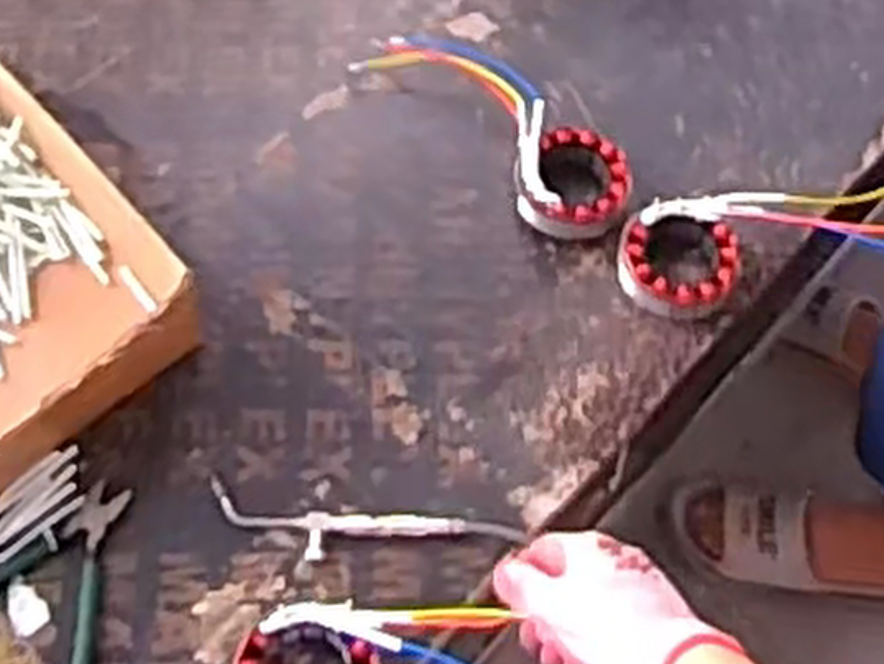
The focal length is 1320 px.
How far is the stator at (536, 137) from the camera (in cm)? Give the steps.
Edges: (394, 37), (613, 231)
Real size ≈ 23.6 cm
Apparent size = sqrt((613 - 394)^2 + (231 - 37)^2) = 293 px
Distance = focal length * real size / apparent size = 1320 * 23.6 / 293 = 106.3 cm
